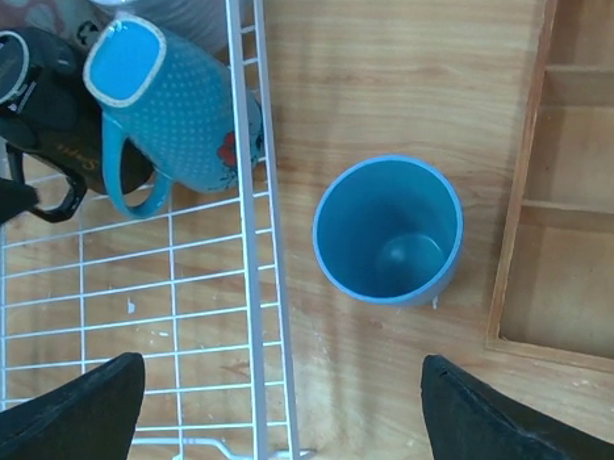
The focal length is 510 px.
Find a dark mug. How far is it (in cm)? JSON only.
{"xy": [30, 93], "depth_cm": 29.6}
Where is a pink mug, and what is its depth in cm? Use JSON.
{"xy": [59, 12], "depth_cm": 34.4}
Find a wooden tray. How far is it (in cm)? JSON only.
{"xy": [564, 271], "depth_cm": 32.7}
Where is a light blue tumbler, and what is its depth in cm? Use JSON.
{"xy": [389, 222], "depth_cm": 34.6}
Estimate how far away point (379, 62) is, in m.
0.39
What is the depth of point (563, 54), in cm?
34.4
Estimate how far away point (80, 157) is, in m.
0.34
